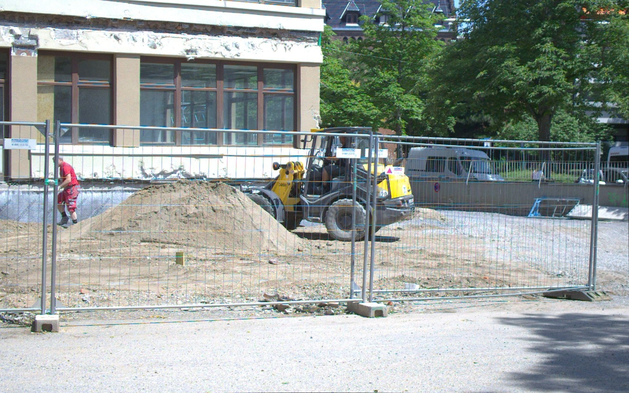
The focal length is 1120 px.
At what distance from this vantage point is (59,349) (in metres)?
10.0

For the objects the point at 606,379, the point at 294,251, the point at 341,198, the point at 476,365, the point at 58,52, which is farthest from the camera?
the point at 58,52

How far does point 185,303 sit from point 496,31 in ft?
113

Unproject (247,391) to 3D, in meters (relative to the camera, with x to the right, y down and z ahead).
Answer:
(-0.47, 1.44, 8.19)

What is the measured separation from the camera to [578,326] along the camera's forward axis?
38.9ft

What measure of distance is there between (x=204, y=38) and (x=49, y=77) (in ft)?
15.1

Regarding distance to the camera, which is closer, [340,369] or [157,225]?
[340,369]

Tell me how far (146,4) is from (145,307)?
19871 millimetres

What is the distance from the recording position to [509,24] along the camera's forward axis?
43.6m

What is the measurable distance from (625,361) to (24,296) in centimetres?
690

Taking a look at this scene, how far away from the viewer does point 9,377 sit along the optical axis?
8727 mm

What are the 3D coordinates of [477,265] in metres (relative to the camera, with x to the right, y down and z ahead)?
(2.84, 1.25, 19.32)

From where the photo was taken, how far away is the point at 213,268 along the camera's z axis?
56.4 feet

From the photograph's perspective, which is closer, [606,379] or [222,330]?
[606,379]

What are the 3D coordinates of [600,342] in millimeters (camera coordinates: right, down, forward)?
(2745, 1421, 10706)

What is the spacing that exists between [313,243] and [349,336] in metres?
11.6

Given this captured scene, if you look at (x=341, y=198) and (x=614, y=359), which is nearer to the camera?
(x=614, y=359)

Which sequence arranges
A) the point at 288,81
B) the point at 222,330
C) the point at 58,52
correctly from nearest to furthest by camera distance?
1. the point at 222,330
2. the point at 58,52
3. the point at 288,81

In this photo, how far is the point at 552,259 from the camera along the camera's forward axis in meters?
21.0

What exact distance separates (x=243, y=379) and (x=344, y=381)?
787 mm

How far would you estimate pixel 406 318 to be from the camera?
12.4 metres

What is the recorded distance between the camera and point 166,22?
3171 centimetres

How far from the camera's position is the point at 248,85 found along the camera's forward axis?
3330 cm
